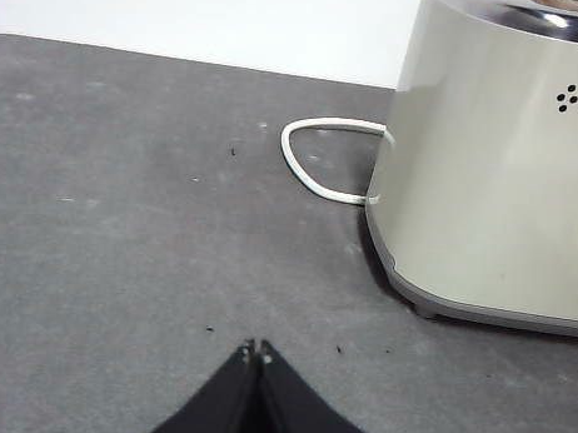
So how far away from us is the spot at pixel x=54, y=324 in this picture? No need to be exact.
29 cm

For this image, is the spot at pixel x=533, y=160 less than 13 cm away from the camera?
Nope

For this photo, is the spot at pixel x=175, y=68 or the spot at pixel x=39, y=356 closer to the camera?
The spot at pixel x=39, y=356

